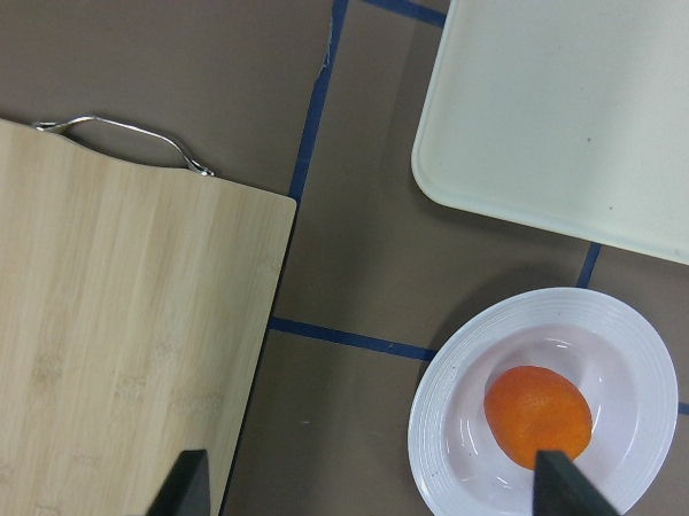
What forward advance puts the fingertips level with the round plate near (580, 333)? 26.1 centimeters
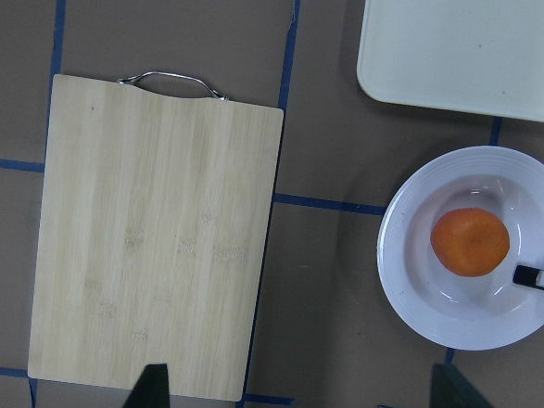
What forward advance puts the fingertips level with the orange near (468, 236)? 27.2 centimeters
